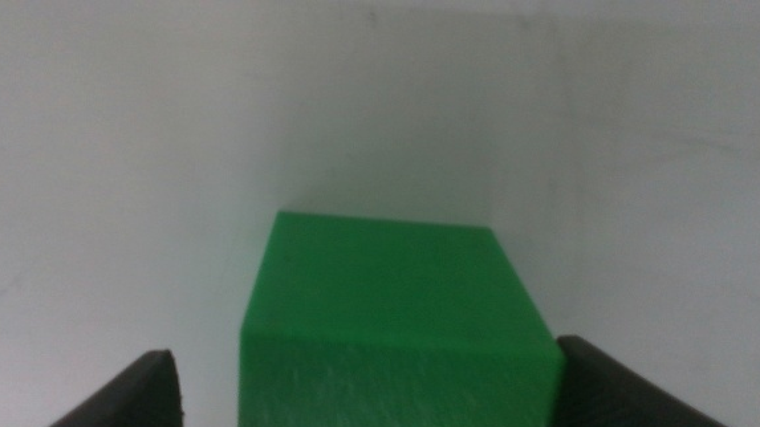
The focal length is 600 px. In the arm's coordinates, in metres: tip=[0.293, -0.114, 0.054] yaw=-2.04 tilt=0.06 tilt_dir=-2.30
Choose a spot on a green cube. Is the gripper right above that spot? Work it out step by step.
Green cube: pixel (395, 346)
Going straight down, the gripper lands at: (368, 395)
Gap right in the picture: about 0.004 m
Gap up in the picture: about 0.021 m
Picture right, in the arm's axes = (cos(yaw), sin(yaw)) = (cos(-2.04), sin(-2.04)) = (-0.452, -0.892)
Picture up, in the arm's axes = (-sin(yaw), cos(yaw)) = (0.892, -0.452)
Move = gap right * picture right + gap up * picture up = 0.004 * (-0.452, -0.892) + 0.021 * (0.892, -0.452) = (0.017, -0.013) m
New position = tip + move = (0.293, -0.114) + (0.017, -0.013) = (0.310, -0.127) m
Length of the move = sqrt(0.017^2 + (-0.013)^2) = 0.021 m
Lined up (within 0.02 m)? 0.021 >= 0.02, so no
